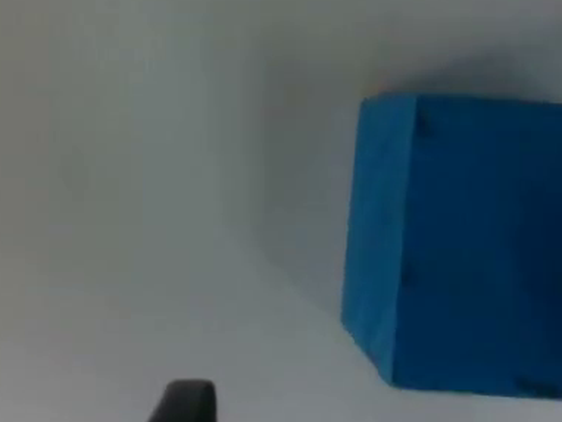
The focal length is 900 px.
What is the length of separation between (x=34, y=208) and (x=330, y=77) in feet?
0.226

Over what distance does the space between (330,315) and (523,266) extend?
0.057 m

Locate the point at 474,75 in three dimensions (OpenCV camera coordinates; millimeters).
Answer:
(42, -29, 198)

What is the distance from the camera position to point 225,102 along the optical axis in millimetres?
192

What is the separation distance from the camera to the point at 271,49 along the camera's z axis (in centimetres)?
19.3

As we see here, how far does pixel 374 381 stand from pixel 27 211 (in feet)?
0.273

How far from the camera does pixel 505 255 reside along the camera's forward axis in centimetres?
15.0

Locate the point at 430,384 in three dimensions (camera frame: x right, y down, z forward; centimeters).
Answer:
(2.5, 2.9, 15.1)

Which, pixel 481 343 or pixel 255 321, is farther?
pixel 255 321

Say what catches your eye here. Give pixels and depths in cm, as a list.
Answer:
- white table (3,90): 18.7 cm

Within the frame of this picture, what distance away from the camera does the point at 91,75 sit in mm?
189

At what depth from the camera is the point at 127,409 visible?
193 millimetres

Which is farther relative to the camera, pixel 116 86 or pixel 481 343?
pixel 116 86

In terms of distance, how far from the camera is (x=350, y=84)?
0.640 ft

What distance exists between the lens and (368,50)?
19.5cm

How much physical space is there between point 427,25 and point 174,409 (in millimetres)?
119

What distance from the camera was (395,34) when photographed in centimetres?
19.5
